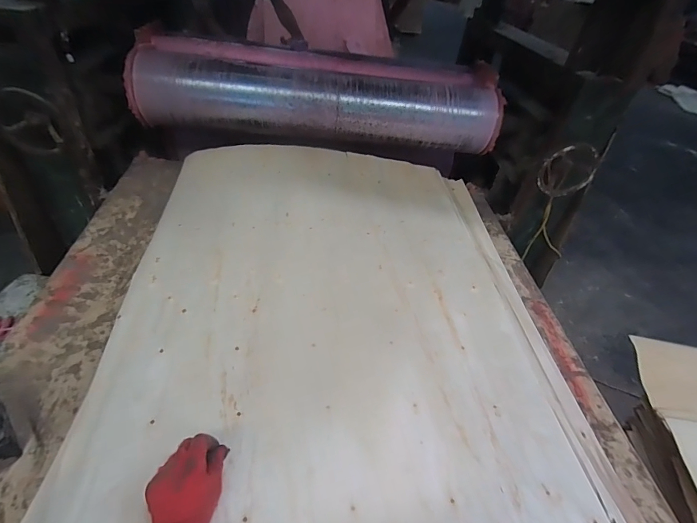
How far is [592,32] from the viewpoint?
35.09 inches

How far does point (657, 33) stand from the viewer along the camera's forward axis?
0.831m

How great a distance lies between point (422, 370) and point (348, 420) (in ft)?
0.571

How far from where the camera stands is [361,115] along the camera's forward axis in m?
1.111

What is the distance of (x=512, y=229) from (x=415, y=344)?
760mm

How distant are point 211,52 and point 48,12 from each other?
382 millimetres

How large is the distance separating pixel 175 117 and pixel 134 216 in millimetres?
342

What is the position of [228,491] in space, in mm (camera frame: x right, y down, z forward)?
(-161, 308, 485)

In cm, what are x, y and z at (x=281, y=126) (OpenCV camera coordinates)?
(-20.7, -41.4, 111.4)

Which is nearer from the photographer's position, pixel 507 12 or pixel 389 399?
pixel 389 399

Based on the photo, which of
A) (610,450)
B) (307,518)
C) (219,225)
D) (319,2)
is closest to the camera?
(307,518)

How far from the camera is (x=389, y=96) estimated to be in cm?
110.4

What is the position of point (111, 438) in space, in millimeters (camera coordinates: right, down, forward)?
(-342, 255, 524)

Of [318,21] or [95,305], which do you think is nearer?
[95,305]

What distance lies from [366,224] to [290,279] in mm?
281

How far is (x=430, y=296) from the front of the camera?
0.808m

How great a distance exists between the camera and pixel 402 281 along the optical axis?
82.3 centimetres

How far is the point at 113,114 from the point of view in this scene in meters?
1.145

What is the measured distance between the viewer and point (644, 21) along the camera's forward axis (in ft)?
2.676

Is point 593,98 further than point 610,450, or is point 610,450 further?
point 593,98

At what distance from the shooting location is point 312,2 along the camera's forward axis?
90.72 inches

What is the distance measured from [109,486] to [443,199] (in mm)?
1015

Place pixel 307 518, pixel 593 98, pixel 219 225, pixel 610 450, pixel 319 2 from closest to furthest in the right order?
pixel 307 518
pixel 610 450
pixel 219 225
pixel 593 98
pixel 319 2
